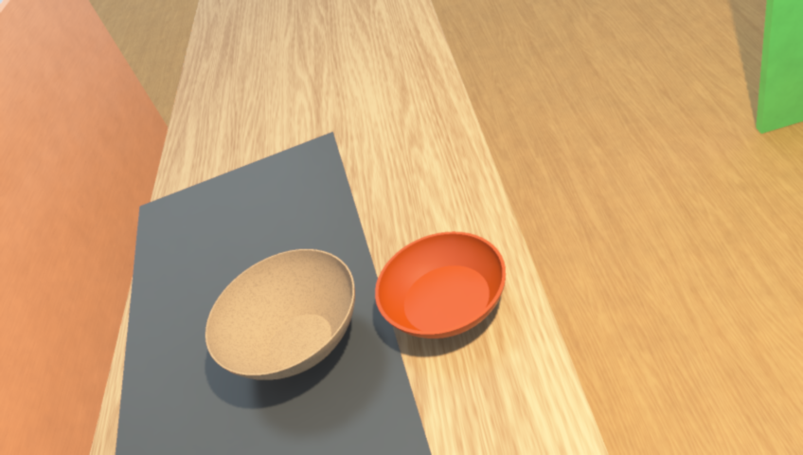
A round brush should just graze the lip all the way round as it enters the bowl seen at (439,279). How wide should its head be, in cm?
13 cm
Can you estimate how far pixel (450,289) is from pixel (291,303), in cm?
19 cm
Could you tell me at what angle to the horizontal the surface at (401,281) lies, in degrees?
50°
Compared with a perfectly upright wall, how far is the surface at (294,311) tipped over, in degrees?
51°
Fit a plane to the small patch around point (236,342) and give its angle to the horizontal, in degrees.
49°
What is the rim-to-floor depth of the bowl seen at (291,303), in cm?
6 cm
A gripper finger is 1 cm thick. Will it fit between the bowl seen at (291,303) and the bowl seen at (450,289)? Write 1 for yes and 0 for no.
1
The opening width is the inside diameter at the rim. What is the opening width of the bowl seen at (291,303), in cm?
16 cm
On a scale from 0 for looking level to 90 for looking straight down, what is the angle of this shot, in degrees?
41°
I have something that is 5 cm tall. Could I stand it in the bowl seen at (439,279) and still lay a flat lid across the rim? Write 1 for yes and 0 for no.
0
